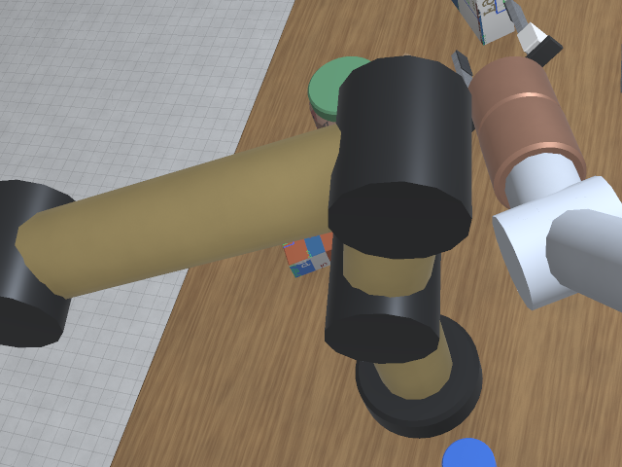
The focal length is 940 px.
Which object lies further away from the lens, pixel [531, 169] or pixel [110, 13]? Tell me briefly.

It would be pixel [110, 13].

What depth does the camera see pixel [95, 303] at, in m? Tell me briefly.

Depth: 1.97 metres.

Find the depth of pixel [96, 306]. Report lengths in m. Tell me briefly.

1.97 metres from the camera.

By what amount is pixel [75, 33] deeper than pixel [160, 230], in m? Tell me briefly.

My estimate is 1.87 metres.

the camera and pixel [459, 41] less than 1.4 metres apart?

Yes

